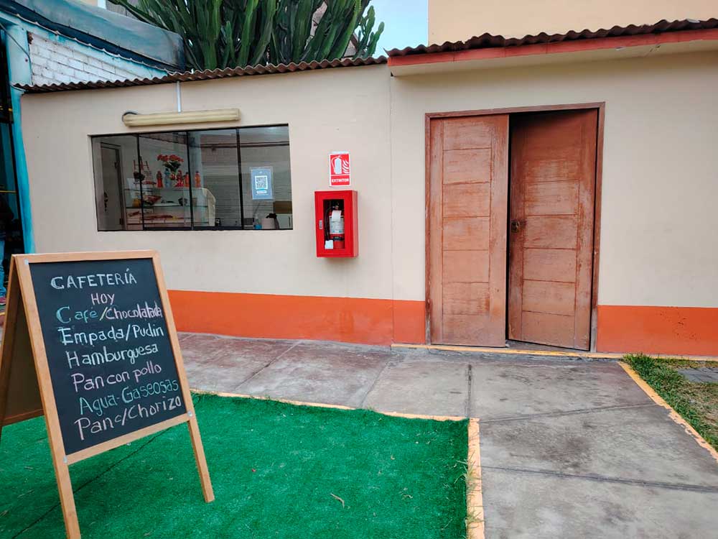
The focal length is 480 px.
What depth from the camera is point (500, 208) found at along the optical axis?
5.29m

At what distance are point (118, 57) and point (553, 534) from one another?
9.12 m

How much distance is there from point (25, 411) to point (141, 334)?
2.79 ft

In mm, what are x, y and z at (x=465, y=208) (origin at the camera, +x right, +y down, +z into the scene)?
(1189, -676, 5383)

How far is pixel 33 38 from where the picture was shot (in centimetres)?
671

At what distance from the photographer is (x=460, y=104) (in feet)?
17.2

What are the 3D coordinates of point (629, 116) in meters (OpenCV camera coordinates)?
(2.76, -1.56, 4.92)

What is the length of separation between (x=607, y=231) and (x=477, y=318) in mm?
1642

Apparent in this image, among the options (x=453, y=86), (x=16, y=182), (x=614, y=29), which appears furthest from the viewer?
(x=16, y=182)

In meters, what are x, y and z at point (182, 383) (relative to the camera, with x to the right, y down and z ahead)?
(-1.06, 0.68, 2.88)

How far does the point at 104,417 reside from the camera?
8.42ft

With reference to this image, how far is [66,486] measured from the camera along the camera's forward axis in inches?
92.2

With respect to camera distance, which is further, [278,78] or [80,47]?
[80,47]

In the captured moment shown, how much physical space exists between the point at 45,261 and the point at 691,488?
3.83 meters

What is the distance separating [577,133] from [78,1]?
779cm

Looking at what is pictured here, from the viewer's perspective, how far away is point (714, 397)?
4102 millimetres

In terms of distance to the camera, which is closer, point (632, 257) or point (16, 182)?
point (632, 257)

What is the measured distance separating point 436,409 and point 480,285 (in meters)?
1.87

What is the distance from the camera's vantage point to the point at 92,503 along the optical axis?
2.81 metres

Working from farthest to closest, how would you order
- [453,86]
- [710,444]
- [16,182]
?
1. [16,182]
2. [453,86]
3. [710,444]

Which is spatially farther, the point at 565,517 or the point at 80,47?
the point at 80,47

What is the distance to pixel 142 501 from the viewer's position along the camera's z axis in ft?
9.22

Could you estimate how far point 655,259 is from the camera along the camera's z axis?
5016mm
